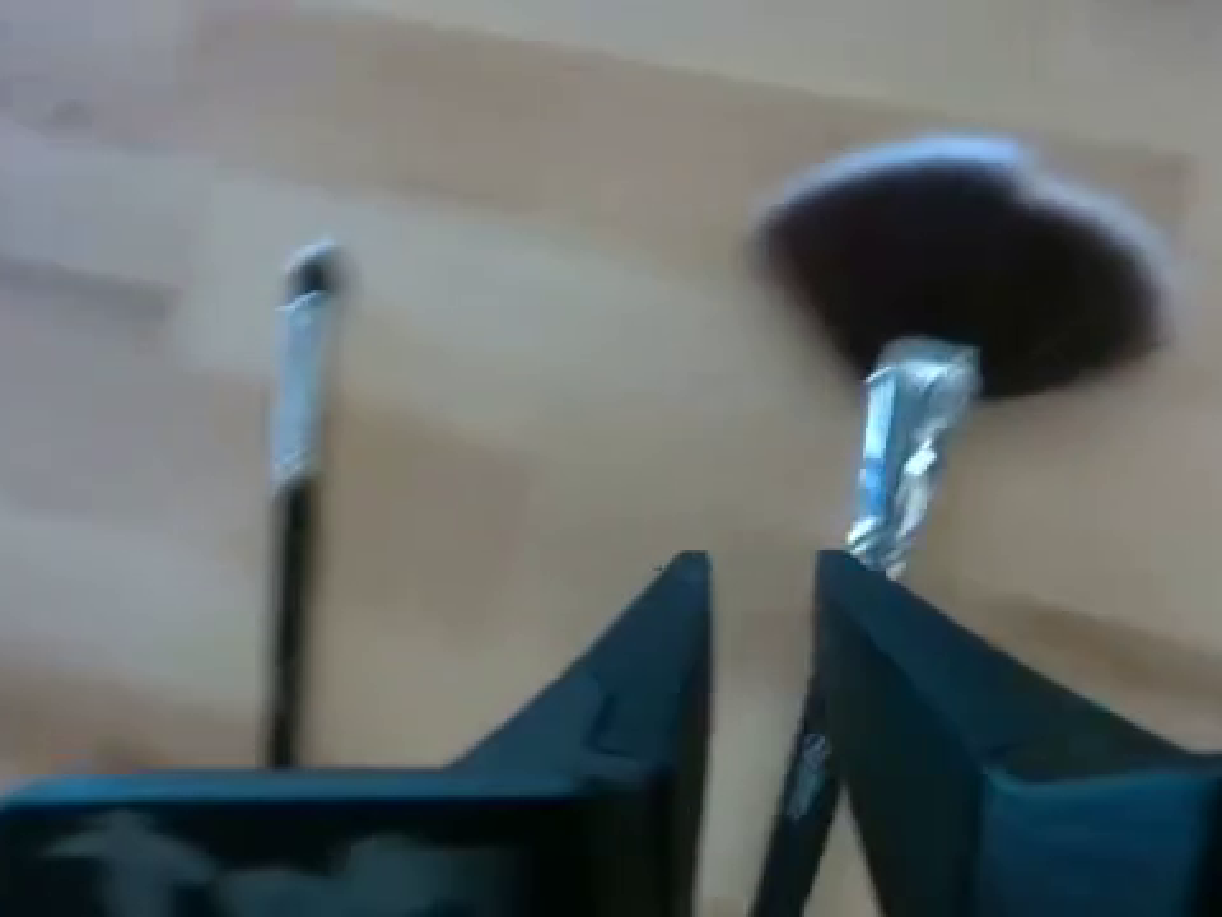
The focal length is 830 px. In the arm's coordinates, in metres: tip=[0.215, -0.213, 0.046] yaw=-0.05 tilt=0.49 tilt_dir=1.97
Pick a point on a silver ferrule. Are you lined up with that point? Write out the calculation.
Silver ferrule: at (304, 314)
Going straight down, the gripper lands at: (818, 568)
Offset right in the picture ≈ -0.117 m
Offset up in the picture ≈ 0.057 m
Picture right, in the arm's axes = (cos(yaw), sin(yaw)) = (cos(-0.05), sin(-0.05)) = (0.999, -0.050)
Picture up, in the arm's axes = (-sin(yaw), cos(yaw)) = (0.050, 0.999)
Move = offset right × picture right + offset up × picture up = -0.117 × (0.999, -0.050) + 0.057 × (0.050, 0.999) = (-0.114, 0.063) m
Goal = tip + move = (0.215, -0.213) + (-0.114, 0.063) = (0.101, -0.150) m
Length of the move = √((-0.114)² + 0.063²) = 0.130 m
Lined up (within 0.02 m)? 0.130 ≥ 0.02, so no
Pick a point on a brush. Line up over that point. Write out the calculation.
Brush: at (971, 271)
Going straight down, the gripper lands at: (818, 568)
Offset right in the picture ≈ 0.031 m
Offset up in the picture ≈ 0.059 m
Picture right, in the arm's axes = (cos(yaw), sin(yaw)) = (cos(-0.05), sin(-0.05)) = (0.999, -0.050)
Picture up, in the arm's axes = (-sin(yaw), cos(yaw)) = (0.050, 0.999)
Move = offset right × picture right + offset up × picture up = 0.031 × (0.999, -0.050) + 0.059 × (0.050, 0.999) = (0.034, 0.057) m
Goal = tip + move = (0.215, -0.213) + (0.034, 0.057) = (0.249, -0.156) m
Length of the move = √(0.034² + 0.057²) = 0.066 m
Lined up before the move (within 0.02 m)? 0.066 ≥ 0.02, so no
